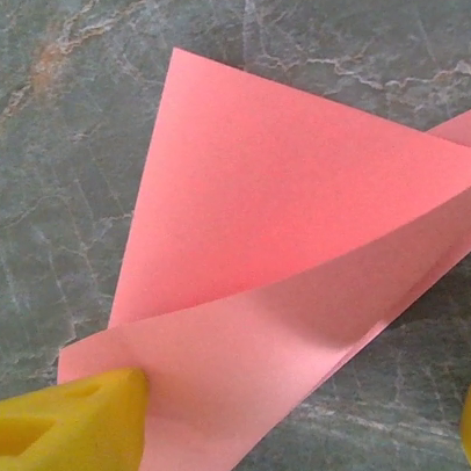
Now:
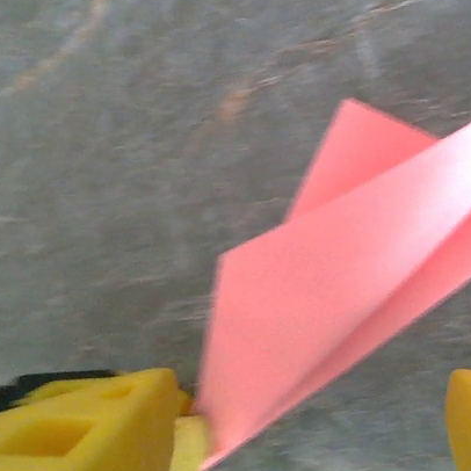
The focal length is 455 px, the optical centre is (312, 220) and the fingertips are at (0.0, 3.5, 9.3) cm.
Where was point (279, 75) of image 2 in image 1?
[110, 19]
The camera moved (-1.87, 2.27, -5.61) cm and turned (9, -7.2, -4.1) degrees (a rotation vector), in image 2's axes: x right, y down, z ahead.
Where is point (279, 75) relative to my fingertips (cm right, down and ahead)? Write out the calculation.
In image 1: (110, 19)
Lens distortion: small
Corrected for the turn = (110, 19) rotated by (-9, 7.2, 4.1) degrees = (195, 96)
Parallax in x = 195 − 279 = -84 px
Pixels from centre = 195 − 312 = -117 px
Depth = (focal length × move right − pixels from centre × move ahead) / parallax = (455 × (-1.87) − (-117) × (-5.61)) / (-84) = (-850.85 − 656.37) / (-84) = -1507.22 / (-84) = 17.9 cm
Right of the camera = (x − centre x) × depth / focal length = (279 − 312) × 17.9 / 455 = -1.3 cm
Down from the camera = (y − centre y) × depth / focal length = (75 − 220) × 17.9 / 455 = -5.7 cm
Offset = (right, down, depth) − fingertips = (-1.3, -5.7, 17.9) − (0.0, 3.5, 9.3) = (-1.3, -9.2, 8.6) cm
Would the fingertips close on that exact spot? no
